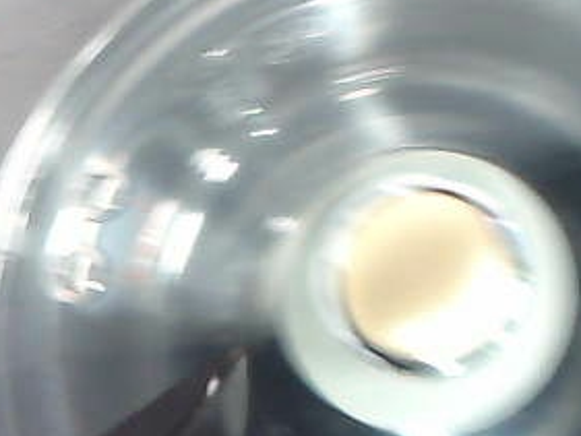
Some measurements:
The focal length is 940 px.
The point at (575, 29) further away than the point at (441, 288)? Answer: yes
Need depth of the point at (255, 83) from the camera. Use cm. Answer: 30.5
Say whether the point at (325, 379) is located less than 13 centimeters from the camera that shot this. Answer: no
